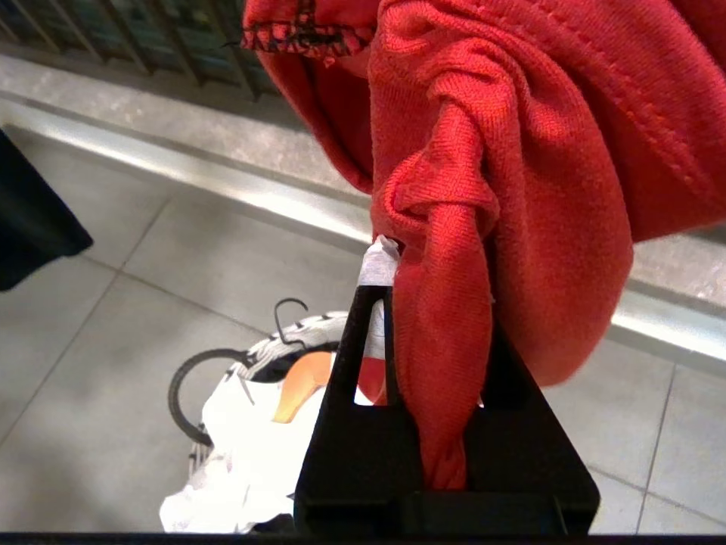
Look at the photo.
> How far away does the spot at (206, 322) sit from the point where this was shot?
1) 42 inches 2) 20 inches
1
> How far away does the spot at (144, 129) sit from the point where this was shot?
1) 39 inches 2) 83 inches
1
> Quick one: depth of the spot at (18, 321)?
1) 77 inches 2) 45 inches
2
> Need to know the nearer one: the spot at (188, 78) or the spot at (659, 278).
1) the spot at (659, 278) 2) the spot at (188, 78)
1
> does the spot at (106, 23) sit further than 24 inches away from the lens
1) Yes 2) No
1
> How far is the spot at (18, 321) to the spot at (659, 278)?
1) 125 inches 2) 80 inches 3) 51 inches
3
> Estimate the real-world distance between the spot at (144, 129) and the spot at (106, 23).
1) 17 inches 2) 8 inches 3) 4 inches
2
